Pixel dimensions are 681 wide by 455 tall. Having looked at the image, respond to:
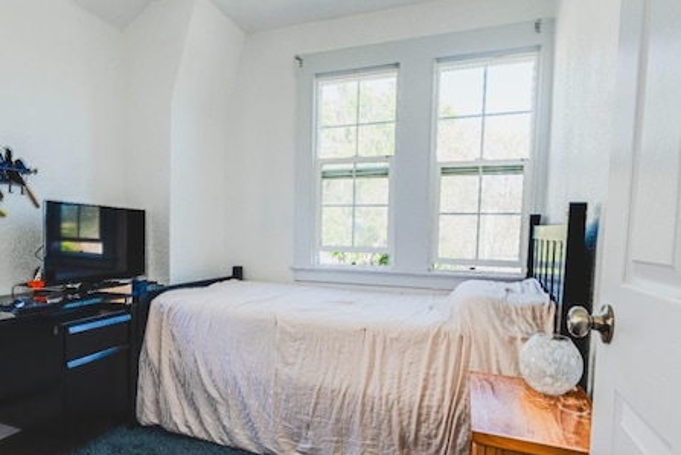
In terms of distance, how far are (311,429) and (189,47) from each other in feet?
8.73

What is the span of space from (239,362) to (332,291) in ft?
3.37

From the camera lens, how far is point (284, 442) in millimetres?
2094

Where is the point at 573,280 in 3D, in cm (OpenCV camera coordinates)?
(83, 20, 158)

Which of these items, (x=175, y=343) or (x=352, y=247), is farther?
(x=352, y=247)

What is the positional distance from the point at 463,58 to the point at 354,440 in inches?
102

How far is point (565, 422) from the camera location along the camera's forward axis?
1.26 m

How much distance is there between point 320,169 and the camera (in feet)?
11.3

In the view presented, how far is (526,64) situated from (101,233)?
2992mm

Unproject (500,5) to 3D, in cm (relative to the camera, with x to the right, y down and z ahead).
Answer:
(104, -146, 302)

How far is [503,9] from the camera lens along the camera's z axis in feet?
9.88

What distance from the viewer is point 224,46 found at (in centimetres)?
336

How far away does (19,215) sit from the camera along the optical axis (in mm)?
2307

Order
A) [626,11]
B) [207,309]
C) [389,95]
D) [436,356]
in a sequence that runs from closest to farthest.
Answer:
[626,11] → [436,356] → [207,309] → [389,95]

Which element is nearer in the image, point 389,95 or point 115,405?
point 115,405

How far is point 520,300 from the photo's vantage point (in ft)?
6.13

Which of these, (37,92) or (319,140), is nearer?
(37,92)

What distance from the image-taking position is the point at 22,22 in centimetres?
238

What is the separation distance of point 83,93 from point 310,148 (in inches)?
64.7

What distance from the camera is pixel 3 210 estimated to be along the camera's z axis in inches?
87.4

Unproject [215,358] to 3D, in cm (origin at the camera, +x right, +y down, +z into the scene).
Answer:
(-71, 74, 225)

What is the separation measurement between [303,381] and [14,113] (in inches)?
88.2

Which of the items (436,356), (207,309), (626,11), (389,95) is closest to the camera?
(626,11)
